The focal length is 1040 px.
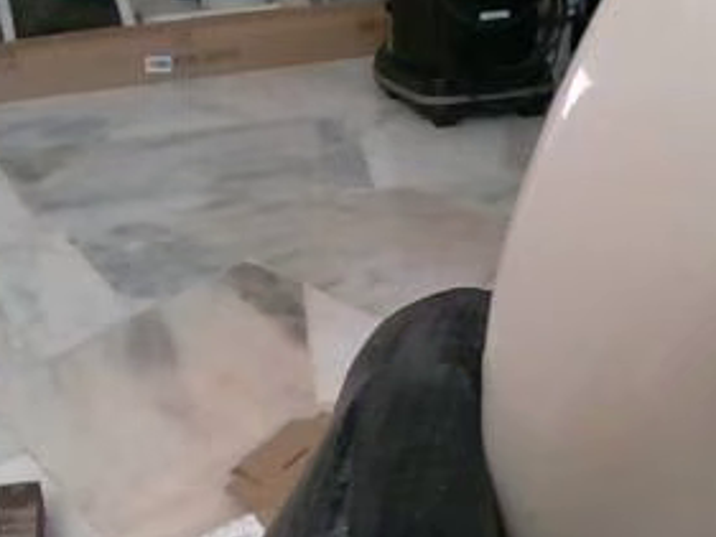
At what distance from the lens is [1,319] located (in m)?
1.379

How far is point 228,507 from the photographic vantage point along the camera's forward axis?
106.5 centimetres

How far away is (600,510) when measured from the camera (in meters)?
0.058

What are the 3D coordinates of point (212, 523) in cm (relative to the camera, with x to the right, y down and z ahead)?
(-14.4, 25.6, 104.8)

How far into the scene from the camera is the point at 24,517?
100.9cm

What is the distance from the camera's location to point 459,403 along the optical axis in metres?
0.068

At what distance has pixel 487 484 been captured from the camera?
6.3cm

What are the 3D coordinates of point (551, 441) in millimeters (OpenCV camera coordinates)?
(11, 10, 58)

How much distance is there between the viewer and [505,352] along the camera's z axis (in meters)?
0.061

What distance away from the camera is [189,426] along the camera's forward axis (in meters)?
1.178

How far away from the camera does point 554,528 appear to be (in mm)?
60

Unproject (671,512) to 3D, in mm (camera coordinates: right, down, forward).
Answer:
(18, 14, 57)
